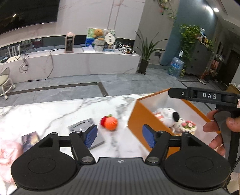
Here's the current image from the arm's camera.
> Work out whether the marble table near (45, 114) or the card near (30, 141) is the more distant one. Format: JSON
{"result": "marble table"}
> Is the crochet fruit near (110, 123)'s width bigger than 0.03 m? Format: JSON
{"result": true}
